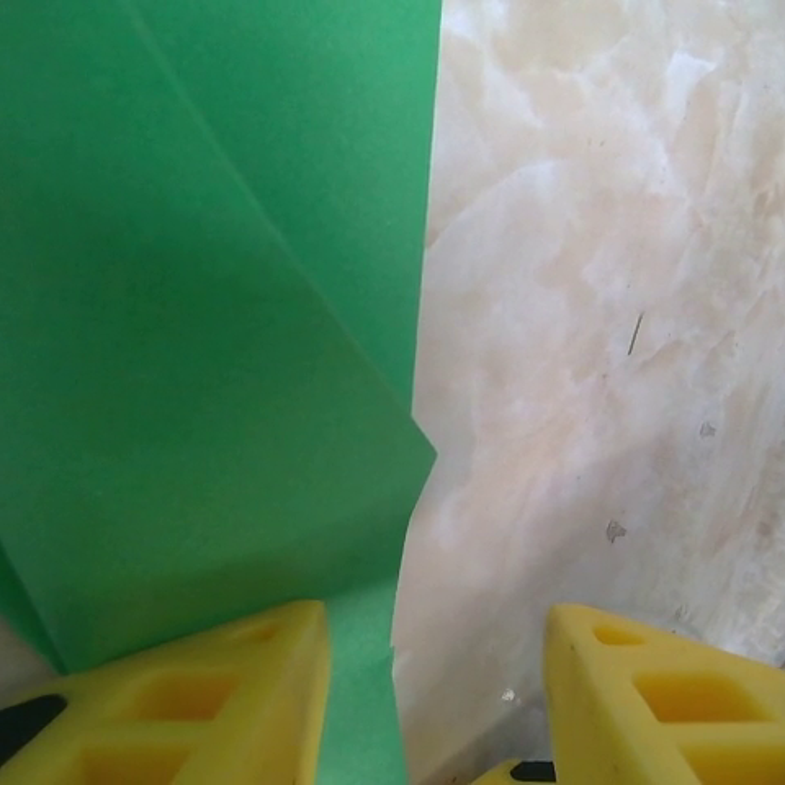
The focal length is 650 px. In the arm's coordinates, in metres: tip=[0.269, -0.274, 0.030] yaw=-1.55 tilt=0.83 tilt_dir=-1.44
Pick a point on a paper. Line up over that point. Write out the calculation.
Paper: at (165, 329)
Going straight down, the gripper lands at: (377, 594)
Gap right in the picture ≈ -0.027 m
Gap up in the picture ≈ 0.049 m
Picture right, in the arm's axes = (cos(yaw), sin(yaw)) = (cos(-1.55), sin(-1.55)) = (0.021, -1.000)
Picture up, in the arm's axes = (-sin(yaw), cos(yaw)) = (1.000, 0.021)
Move = gap right × picture right + gap up × picture up = -0.027 × (0.021, -1.000) + 0.049 × (1.000, 0.021) = (0.048, 0.028) m
New position = tip + move = (0.269, -0.274) + (0.048, 0.028) = (0.317, -0.246) m
Distance to move = √(0.048² + 0.028²) = 0.056 m
Lined up before moving (within 0.02 m)? 0.056 ≥ 0.02, so no
